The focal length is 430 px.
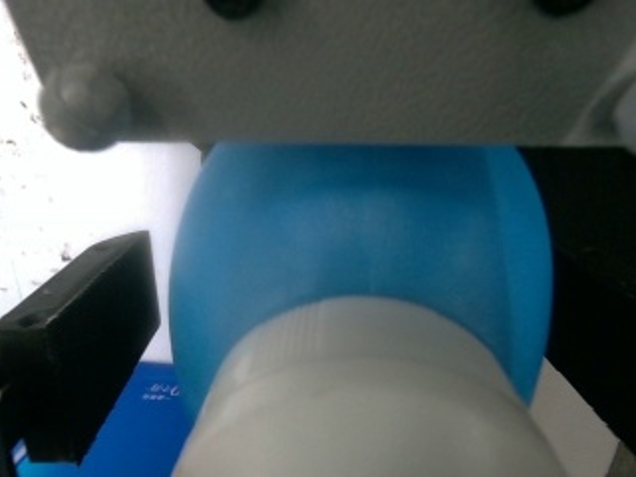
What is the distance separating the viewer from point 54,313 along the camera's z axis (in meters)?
0.067

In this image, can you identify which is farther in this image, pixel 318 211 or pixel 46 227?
pixel 46 227

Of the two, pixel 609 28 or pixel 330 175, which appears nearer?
pixel 609 28

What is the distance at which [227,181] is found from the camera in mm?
76

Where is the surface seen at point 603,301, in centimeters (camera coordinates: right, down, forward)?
(5.0, 1.1, 7.8)

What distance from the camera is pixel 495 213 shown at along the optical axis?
7.3 centimetres

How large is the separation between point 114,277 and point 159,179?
0.190 meters

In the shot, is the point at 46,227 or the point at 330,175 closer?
the point at 330,175

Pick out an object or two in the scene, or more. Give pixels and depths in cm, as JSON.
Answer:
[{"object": "bottle", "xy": [358, 239], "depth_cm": 7.3}]

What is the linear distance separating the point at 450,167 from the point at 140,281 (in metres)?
0.069

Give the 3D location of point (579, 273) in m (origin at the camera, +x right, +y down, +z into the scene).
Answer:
(0.049, 0.007, 0.083)

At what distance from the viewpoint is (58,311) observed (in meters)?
0.068

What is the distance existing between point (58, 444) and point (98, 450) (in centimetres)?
19.6

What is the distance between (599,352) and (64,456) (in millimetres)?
98

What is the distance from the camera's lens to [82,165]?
0.258 meters

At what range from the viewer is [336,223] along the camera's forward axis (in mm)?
76

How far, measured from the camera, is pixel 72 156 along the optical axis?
0.841ft

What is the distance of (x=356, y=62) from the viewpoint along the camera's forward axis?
0.166 ft
